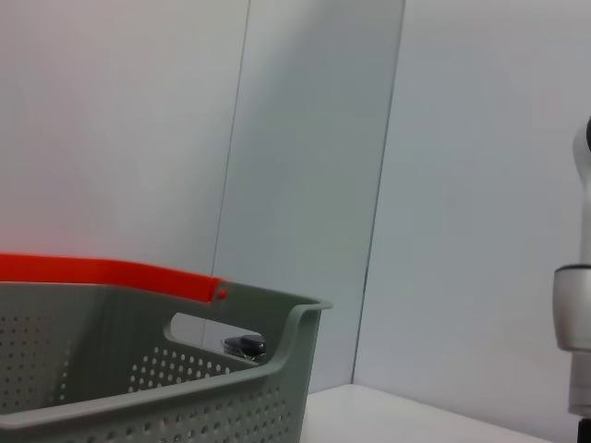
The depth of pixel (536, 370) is 0.841 m.
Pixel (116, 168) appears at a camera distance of 0.545 m.
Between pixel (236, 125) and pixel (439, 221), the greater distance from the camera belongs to pixel (439, 221).
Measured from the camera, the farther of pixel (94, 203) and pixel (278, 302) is pixel (94, 203).
